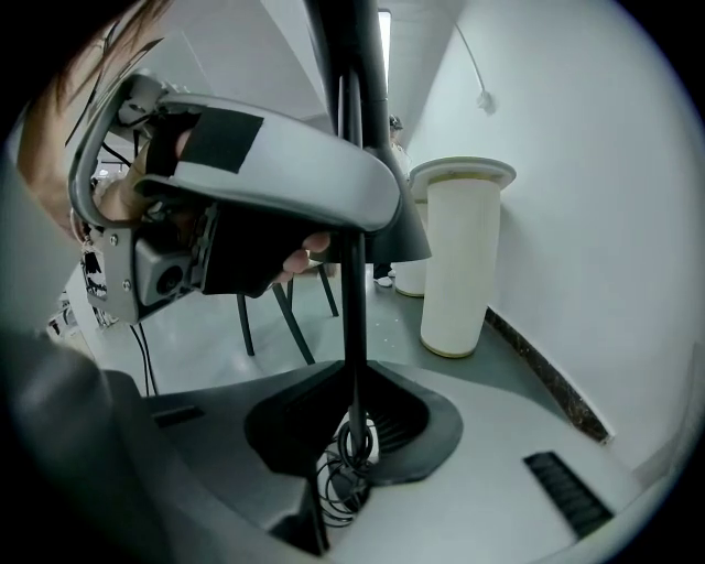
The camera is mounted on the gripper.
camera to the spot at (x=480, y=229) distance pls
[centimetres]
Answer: About 46.7 centimetres.
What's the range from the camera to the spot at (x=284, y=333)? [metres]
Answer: About 0.883 metres.
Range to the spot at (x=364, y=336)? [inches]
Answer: About 3.9 inches.
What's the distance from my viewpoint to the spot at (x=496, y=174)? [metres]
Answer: About 0.382 metres.
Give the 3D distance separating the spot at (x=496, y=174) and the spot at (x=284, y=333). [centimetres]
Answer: About 117.2 centimetres.
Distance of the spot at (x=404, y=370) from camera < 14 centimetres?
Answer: Yes.
